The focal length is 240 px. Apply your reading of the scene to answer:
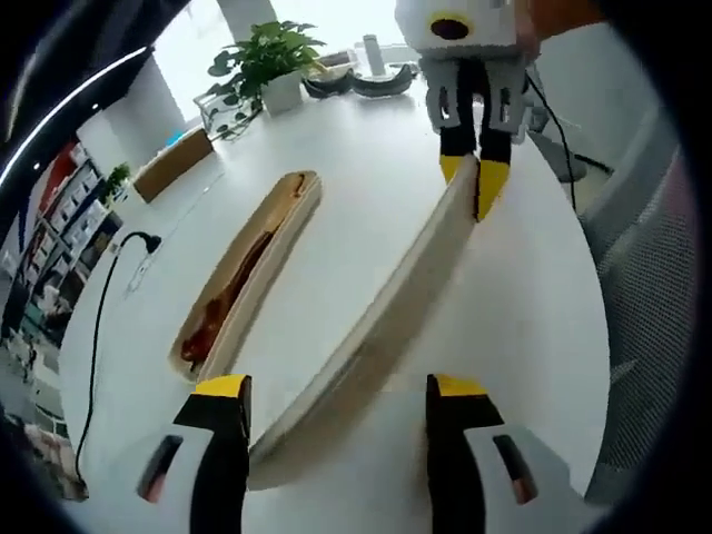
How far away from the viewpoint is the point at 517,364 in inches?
4.24

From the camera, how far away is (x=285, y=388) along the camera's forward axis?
0.138 meters

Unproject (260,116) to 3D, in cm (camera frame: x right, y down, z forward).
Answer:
(-33.0, -57.8, 71.2)

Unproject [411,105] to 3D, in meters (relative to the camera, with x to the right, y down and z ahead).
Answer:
(0.136, -0.353, 0.405)

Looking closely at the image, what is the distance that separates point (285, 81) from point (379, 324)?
82.9 cm

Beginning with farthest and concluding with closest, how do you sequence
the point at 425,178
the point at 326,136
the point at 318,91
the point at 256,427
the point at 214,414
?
the point at 318,91 > the point at 326,136 > the point at 425,178 > the point at 256,427 > the point at 214,414

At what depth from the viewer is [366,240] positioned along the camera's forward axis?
0.196 m

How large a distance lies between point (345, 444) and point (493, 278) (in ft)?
0.481

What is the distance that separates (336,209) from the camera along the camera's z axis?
231 mm

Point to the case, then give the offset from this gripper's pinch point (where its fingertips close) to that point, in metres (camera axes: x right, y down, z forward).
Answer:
[247, 270], offset (-0.081, -0.049, 0.060)

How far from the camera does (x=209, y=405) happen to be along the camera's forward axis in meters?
0.065

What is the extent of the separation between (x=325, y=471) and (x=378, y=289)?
128 millimetres

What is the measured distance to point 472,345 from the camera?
125mm

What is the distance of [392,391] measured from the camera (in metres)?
0.123

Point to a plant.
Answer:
(267, 61)

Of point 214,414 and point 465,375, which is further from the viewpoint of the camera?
point 465,375

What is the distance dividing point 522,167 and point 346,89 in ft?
2.117

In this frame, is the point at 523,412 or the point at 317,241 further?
the point at 317,241

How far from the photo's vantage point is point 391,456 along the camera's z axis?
0.326 ft
